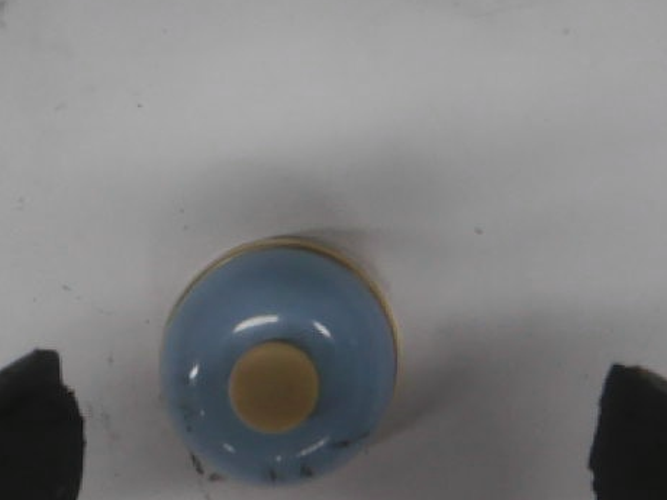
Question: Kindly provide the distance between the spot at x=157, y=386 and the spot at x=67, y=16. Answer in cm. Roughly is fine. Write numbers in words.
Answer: ten centimetres

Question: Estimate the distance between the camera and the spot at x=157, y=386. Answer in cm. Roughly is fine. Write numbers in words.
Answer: twenty centimetres

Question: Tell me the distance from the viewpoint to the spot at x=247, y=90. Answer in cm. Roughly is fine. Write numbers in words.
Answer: twenty centimetres

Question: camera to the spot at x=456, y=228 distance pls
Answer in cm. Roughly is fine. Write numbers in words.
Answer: twenty centimetres

